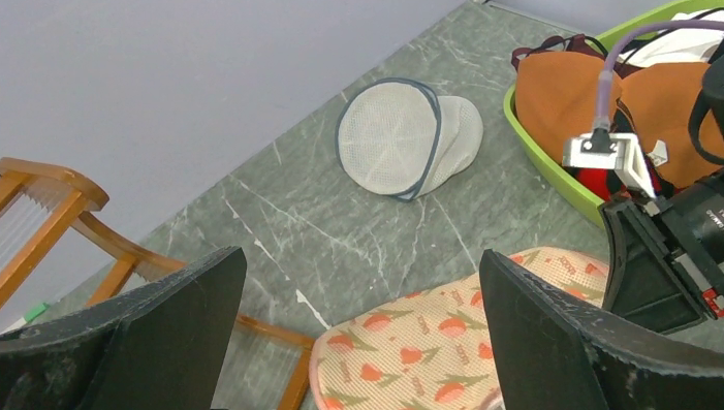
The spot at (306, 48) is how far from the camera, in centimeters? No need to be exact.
72 cm
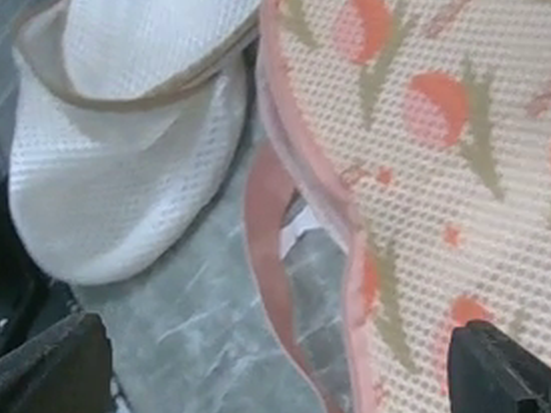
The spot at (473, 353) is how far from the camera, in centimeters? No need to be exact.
12 cm
